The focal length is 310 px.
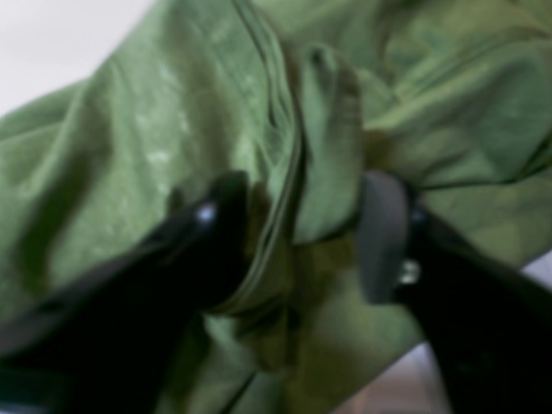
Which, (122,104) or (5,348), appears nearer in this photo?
(5,348)

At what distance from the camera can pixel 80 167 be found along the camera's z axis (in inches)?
5.04

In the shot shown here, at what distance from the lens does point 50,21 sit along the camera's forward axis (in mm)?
153

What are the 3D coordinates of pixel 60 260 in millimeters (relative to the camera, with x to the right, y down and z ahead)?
(-80, 20, 125)

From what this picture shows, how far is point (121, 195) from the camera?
12.7cm

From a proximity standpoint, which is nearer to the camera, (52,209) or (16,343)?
(16,343)

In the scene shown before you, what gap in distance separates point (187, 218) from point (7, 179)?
0.09 m

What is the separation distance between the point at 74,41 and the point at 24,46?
2.2 centimetres

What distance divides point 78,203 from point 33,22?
9.4 centimetres

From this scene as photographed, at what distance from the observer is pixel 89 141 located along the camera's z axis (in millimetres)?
130

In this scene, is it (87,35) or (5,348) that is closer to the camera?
(5,348)

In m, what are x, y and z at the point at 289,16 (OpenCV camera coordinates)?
(0.006, -0.085, 0.141)

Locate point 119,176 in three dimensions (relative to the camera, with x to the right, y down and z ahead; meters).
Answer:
(-0.061, -0.012, 0.129)

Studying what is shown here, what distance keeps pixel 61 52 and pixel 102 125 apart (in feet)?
0.17

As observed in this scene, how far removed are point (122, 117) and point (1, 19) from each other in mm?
83

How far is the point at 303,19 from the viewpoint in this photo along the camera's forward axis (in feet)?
0.46

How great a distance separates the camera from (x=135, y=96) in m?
0.13

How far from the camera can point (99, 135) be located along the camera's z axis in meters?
0.13

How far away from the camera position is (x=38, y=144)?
0.13m

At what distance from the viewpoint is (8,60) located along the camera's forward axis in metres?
0.15
